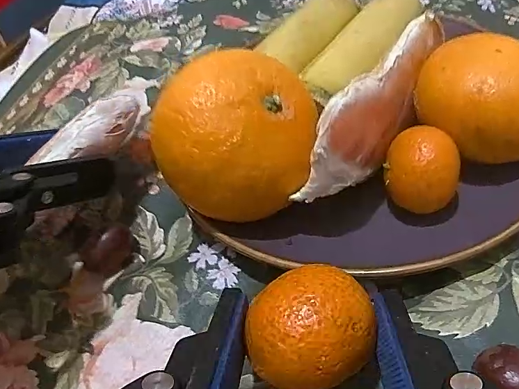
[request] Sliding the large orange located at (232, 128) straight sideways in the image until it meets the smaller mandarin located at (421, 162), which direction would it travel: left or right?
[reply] right
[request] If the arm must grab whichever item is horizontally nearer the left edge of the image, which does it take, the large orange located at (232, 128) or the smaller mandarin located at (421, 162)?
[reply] the large orange
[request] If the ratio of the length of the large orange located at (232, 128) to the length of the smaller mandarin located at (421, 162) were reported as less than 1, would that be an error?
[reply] yes
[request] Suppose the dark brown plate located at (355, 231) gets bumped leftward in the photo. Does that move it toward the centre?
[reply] yes
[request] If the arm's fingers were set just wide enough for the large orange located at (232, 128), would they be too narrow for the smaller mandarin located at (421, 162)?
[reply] no
